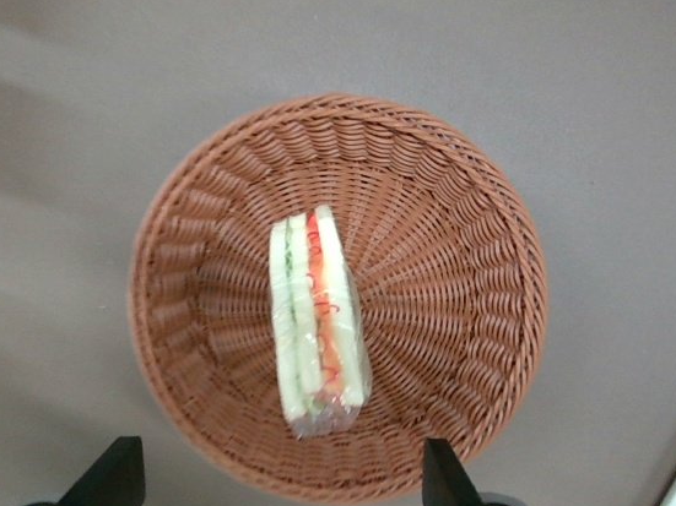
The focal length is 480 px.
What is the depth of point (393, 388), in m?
0.384
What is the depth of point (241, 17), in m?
0.355
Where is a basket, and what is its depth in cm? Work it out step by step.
Pixel: (437, 230)
Endpoints: (158, 400), (517, 194)
Apparent span = sqrt((517 - 158)^2 + (400 - 194)^2) = 414 px
Actual span ≈ 29.1 cm
Distance from the camera = focal length * actual span / apparent span = 480 * 29.1 / 414 = 33.7 cm
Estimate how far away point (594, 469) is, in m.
0.400
